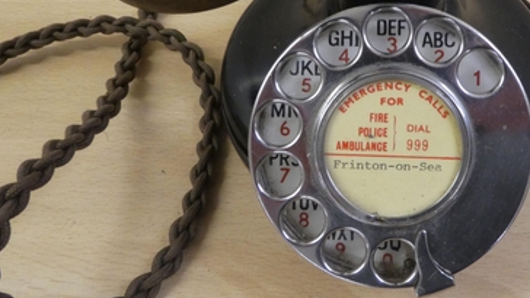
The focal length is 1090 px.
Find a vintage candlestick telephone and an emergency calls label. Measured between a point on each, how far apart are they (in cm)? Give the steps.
Vintage candlestick telephone: pixel (341, 38), depth ~ 31.9 cm
Emergency calls label: pixel (393, 147), depth ~ 31.3 cm
Gap across the image ~ 3.5 cm
Depth gap = 31.9 - 31.3 = 0.6 cm
Distance = sqrt(gap across the image**2 + depth gap**2) = sqrt(3.5**2 + 0.6**2) = 3.6 cm
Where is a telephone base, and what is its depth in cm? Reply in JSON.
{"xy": [326, 0], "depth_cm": 34.1}
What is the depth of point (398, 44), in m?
0.317
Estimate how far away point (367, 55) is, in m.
0.317
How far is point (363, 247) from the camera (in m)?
0.321
